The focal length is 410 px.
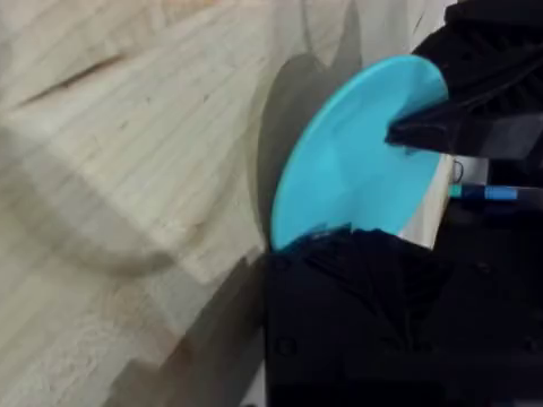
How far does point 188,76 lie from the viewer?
121mm

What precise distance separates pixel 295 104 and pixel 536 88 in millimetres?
103

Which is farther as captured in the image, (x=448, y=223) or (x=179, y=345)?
(x=448, y=223)

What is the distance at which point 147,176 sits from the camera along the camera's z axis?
109 millimetres

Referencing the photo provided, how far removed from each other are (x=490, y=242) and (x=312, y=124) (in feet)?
7.065

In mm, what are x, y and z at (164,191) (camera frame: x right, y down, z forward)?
(-30, -3, 115)

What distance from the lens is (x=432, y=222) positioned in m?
0.611

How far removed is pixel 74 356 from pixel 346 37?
213mm

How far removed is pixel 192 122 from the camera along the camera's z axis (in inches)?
4.89

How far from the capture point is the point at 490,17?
0.670 feet

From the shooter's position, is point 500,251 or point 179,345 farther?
point 500,251

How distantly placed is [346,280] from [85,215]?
3.74 inches

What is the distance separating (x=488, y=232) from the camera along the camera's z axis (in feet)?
6.804

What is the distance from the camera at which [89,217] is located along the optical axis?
0.308 ft

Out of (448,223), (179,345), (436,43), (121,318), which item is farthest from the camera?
(448,223)

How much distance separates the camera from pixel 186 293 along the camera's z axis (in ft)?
0.416

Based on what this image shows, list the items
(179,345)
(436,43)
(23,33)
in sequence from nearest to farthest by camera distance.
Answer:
1. (23,33)
2. (179,345)
3. (436,43)

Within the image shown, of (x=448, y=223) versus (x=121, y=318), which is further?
(x=448, y=223)

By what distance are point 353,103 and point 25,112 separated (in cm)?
12.0

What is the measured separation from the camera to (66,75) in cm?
8.7

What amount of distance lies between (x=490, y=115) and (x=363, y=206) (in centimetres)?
6.6

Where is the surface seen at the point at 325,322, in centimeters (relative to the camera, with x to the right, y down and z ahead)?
(1.7, 3.9, 13.5)

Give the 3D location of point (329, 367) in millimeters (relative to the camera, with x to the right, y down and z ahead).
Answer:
(17, 48, 120)
